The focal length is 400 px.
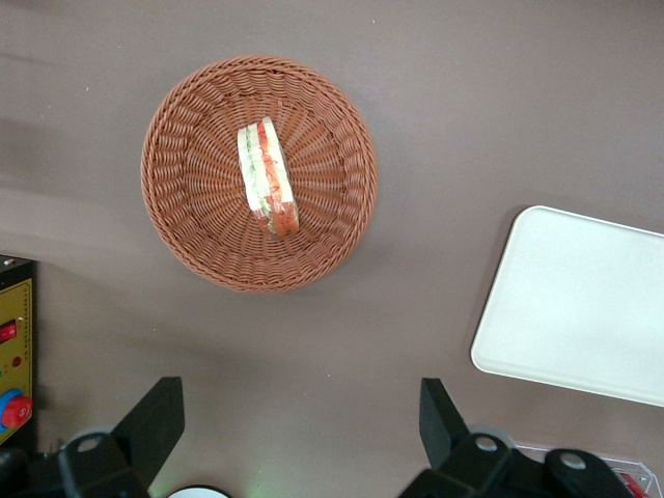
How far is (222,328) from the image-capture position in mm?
606

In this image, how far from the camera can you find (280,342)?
614 millimetres

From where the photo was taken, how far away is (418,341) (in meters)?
0.619

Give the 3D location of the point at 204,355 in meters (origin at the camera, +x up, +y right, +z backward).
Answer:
(-0.155, -0.200, -0.617)

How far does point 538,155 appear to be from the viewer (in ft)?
1.810

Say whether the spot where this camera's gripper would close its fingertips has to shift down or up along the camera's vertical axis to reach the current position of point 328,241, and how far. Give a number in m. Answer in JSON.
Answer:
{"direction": "up", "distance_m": 0.070}

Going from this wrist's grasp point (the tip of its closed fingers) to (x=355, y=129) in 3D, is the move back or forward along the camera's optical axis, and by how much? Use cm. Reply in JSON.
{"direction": "forward", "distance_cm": 32.4}

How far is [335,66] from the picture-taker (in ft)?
1.704

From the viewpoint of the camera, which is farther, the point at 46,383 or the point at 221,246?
the point at 46,383

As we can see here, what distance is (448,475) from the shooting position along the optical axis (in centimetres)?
8.8

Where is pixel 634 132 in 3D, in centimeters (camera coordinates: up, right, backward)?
(16.7, 40.9, -54.6)

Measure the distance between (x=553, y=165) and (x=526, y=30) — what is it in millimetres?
179

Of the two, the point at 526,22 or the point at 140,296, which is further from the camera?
the point at 140,296

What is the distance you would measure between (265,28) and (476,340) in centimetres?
53.0

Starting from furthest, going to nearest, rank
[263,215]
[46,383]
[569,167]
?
1. [46,383]
2. [569,167]
3. [263,215]

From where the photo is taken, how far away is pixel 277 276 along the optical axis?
0.543 metres

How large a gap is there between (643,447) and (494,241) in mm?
459

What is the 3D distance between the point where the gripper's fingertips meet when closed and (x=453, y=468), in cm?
8.1

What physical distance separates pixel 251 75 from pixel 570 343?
0.604m

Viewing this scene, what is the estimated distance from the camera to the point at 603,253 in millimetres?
588

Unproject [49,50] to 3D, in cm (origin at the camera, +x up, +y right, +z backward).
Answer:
(25.8, -36.1, -50.7)

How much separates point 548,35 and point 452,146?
179 millimetres

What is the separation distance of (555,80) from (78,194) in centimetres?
66.3

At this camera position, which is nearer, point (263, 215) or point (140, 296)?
point (263, 215)

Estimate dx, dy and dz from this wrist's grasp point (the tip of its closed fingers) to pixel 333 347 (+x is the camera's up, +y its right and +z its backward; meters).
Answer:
(-0.090, 0.010, -0.455)

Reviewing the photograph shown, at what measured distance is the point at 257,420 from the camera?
647 mm

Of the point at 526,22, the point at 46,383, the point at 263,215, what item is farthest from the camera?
the point at 46,383
